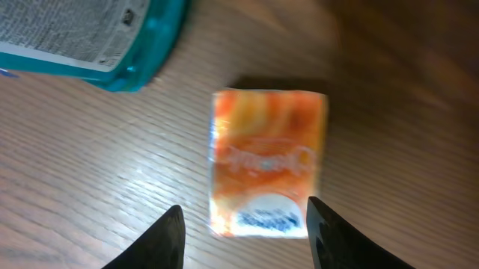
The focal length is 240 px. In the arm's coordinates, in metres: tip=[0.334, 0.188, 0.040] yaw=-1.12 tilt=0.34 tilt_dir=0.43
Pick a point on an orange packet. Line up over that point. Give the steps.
Orange packet: at (268, 126)
Where the gripper would land: (236, 202)
Gap right in the picture ≈ 0.014 m
Gap up in the picture ≈ 0.036 m
Picture right, in the arm's axes = (cos(yaw), sin(yaw)) = (cos(-1.12), sin(-1.12)) = (0.436, -0.900)
Picture up, in the arm's axes = (-sin(yaw), cos(yaw)) = (0.900, 0.436)
Move = gap right × picture right + gap up × picture up = 0.014 × (0.436, -0.900) + 0.036 × (0.900, 0.436) = (0.039, 0.003) m
New position = tip + move = (0.334, 0.188) + (0.039, 0.003) = (0.373, 0.191) m
Distance to move = √(0.039² + 0.003²) = 0.039 m
Lined up before moving (within 0.02 m)? 0.039 ≥ 0.02, so no
